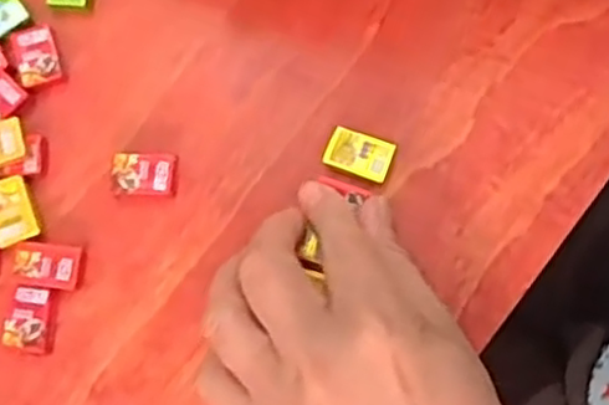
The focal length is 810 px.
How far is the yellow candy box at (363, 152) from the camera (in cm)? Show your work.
Edges: (325, 145), (391, 168)
Actual size ~ 2.8 cm
Apparent size = sqrt((391 - 325)**2 + (168 - 145)**2) = 70 px
Distance from the camera = focal length * actual size / apparent size = 810 * 2.8 / 70 = 32.4 cm
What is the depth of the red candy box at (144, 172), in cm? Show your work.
Edges: (110, 172), (176, 177)
Actual size ~ 2.7 cm
Apparent size = sqrt((176 - 110)**2 + (177 - 172)**2) = 66 px
Distance from the camera = focal length * actual size / apparent size = 810 * 2.7 / 66 = 33.1 cm
